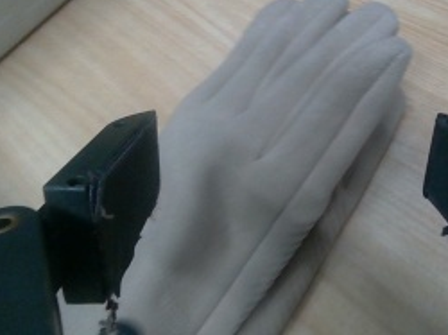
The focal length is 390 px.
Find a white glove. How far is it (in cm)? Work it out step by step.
Position in the image: (266, 133)
Opposite edges: (174, 113), (325, 207)
Size in the image = sqrt((325 - 174)^2 + (207 - 113)^2) = 178 px
Real size: about 7.7 cm
Depth = focal length * real size / size in the image = 390 * 7.7 / 178 = 16.9 cm
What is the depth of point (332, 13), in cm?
18.7
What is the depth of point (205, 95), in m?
0.178
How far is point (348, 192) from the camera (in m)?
0.165
